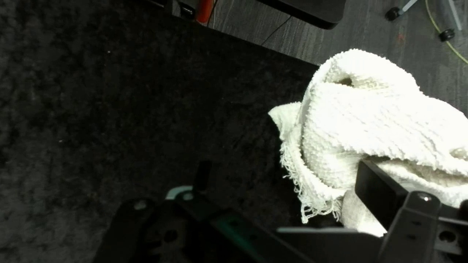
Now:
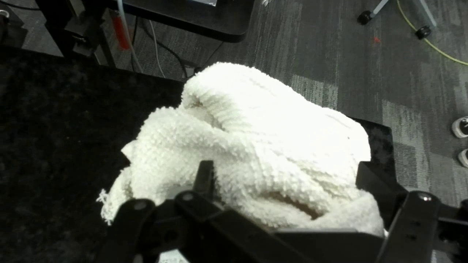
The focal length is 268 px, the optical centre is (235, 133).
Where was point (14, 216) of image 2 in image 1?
[190, 156]
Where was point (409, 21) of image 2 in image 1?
[434, 22]
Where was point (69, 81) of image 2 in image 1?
[220, 50]
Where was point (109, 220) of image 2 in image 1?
[284, 165]
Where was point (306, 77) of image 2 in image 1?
hidden
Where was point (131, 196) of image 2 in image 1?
[301, 148]
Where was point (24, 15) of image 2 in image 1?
out of view
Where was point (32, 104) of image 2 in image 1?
[194, 66]
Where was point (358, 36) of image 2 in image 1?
[384, 32]
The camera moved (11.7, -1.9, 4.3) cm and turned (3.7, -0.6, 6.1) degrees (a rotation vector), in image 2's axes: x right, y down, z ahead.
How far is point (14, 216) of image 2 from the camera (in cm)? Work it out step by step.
Same point in image 1: (190, 156)
Lens distortion: small
Corrected for the turn = (190, 156) rotated by (-3.7, 0.6, -6.1) degrees = (196, 178)
Disparity in x = 196 - 14 = 182 px
Pixels from centre = 196 - 235 = -39 px
Depth = (focal length * move right - pixels from centre * move ahead) / disparity = (268 * 11.7 - (-39) * 4.3) / 182 = (3135.6 - (-167.7)) / 182 = 3303.3 / 182 = 18.2 cm
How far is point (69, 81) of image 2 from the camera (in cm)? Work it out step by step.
Same point in image 1: (220, 50)
Lens distortion: small
Corrected for the turn = (220, 50) rotated by (-3.7, 0.6, -6.1) degrees = (215, 71)
Disparity in x = 215 - 69 = 146 px
Pixels from centre = 215 - 235 = -20 px
Depth = (focal length * move right - pixels from centre * move ahead) / disparity = (268 * 11.7 - (-20) * 4.3) / 146 = (3135.6 - (-86)) / 146 = 3221.6 / 146 = 22.1 cm
